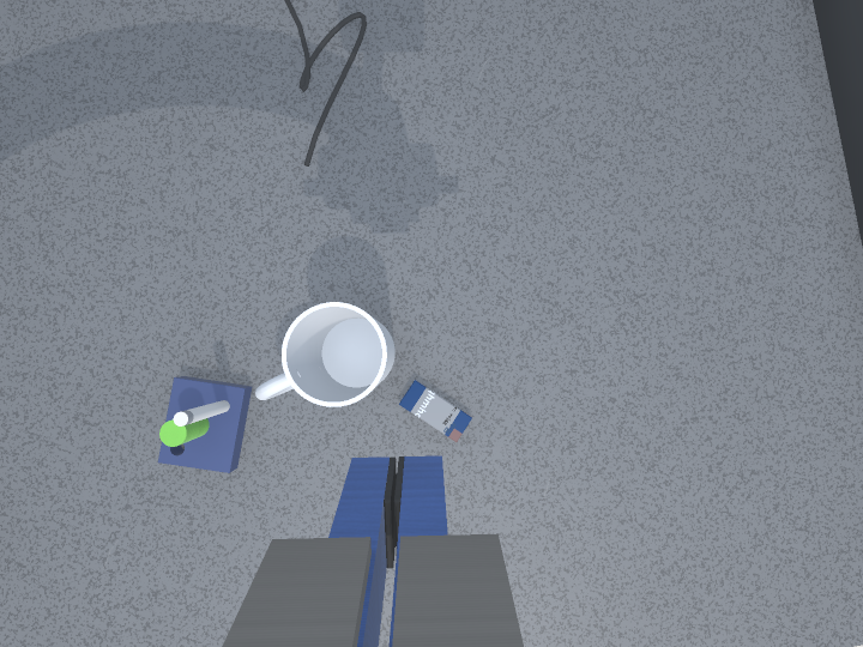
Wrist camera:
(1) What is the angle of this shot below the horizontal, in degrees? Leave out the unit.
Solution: 86
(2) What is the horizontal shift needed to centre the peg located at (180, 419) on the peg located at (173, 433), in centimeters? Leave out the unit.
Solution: 2.6
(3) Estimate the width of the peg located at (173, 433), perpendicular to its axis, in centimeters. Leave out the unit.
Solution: 2.0
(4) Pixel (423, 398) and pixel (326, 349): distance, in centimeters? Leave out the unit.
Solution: 9.4
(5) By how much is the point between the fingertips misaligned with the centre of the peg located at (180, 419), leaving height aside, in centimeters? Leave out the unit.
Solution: 15.3
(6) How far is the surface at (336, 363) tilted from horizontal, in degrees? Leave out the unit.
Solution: 0
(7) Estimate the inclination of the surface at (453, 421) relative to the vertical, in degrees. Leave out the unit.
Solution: 90
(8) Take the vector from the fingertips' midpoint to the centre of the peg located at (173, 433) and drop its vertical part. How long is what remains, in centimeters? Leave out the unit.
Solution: 17.5
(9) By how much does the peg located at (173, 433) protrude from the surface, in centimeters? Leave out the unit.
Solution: 3.6
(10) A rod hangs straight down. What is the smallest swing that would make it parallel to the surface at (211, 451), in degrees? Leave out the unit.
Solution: 90
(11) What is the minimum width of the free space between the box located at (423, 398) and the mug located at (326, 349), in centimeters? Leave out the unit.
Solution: 2.2
